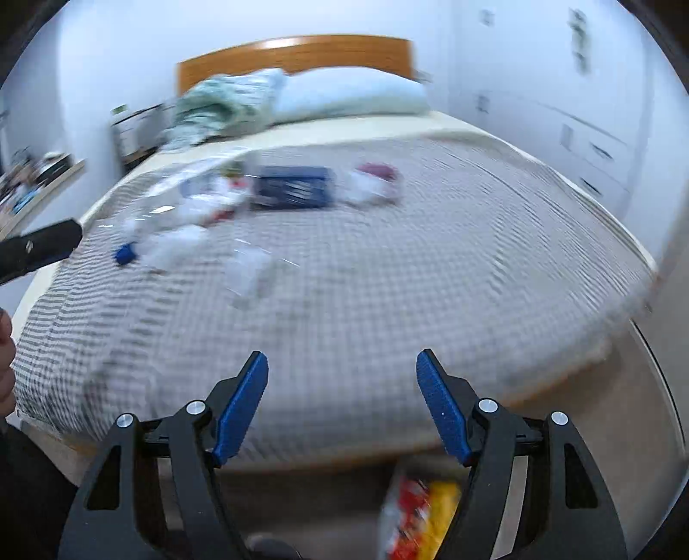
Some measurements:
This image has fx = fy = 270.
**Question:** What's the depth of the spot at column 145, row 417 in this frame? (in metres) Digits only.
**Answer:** 0.169

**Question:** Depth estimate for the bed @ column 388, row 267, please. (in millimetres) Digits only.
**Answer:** 289

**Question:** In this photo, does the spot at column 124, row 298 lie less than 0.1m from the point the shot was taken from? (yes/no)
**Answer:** no

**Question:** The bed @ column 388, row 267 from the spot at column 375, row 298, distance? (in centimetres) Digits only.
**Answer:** 4.9

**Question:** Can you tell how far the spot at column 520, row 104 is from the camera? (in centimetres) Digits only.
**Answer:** 102.6

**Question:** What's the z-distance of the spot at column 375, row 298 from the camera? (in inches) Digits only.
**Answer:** 10.1

